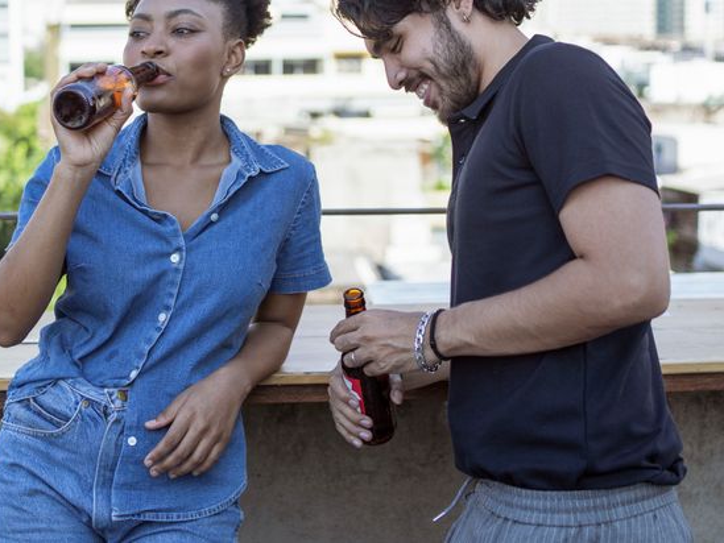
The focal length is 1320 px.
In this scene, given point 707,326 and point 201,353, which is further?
point 707,326

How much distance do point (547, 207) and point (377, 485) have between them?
186 cm

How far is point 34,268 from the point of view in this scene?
236 cm

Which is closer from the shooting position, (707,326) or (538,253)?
(538,253)

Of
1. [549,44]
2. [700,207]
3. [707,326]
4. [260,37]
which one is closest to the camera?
[549,44]

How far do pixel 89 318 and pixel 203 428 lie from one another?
0.30 m

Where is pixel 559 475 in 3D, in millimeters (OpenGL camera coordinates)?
(321, -331, -2156)

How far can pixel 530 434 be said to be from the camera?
216cm

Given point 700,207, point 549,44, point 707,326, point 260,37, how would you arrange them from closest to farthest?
point 549,44 → point 260,37 → point 707,326 → point 700,207

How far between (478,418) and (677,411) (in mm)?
1596

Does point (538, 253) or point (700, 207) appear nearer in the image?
point (538, 253)

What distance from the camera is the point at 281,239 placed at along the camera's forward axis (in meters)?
2.63

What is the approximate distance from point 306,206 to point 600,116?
878 millimetres

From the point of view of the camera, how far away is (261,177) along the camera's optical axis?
104 inches

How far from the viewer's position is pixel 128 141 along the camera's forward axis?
2592mm

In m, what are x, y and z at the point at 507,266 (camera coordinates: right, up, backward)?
(0.23, 0.01, -2.15)

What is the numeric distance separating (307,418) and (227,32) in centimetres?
135

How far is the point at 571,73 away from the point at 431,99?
360 millimetres

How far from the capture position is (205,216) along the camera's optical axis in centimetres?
251

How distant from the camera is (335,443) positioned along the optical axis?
147 inches

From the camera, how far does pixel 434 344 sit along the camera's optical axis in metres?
2.24

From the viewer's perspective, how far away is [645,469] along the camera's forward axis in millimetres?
2186

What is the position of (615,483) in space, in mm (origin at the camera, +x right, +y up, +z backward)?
(412, -345, -2169)
